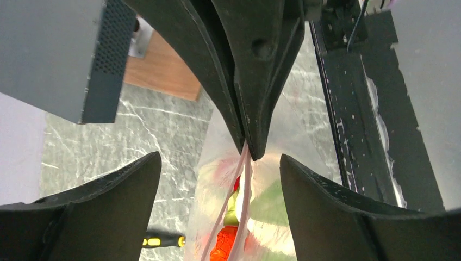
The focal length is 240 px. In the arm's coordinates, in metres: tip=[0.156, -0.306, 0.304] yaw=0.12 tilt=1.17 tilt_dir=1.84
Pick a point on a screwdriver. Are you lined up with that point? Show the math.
Screwdriver: pixel (157, 239)
Where the gripper would land if lowered straight down: (281, 181)
Error right in the picture ≈ -0.230 m
Error up in the picture ≈ -0.107 m
Picture right, in the arm's axes = (cos(yaw), sin(yaw)) = (cos(0.12), sin(0.12)) = (0.993, 0.120)
Picture up, in the arm's axes = (-sin(yaw), cos(yaw)) = (-0.120, 0.993)
Move = error right · picture right + error up · picture up = -0.230 · (0.993, 0.120) + (-0.107) · (-0.120, 0.993) = (-0.216, -0.134) m
Goal = tip + move = (0.156, -0.306) + (-0.216, -0.134) = (-0.060, -0.440) m
Length of the move = √((-0.216)² + (-0.134)²) = 0.254 m
Lined up (within 0.02 m)? 0.254 ≥ 0.02, so no
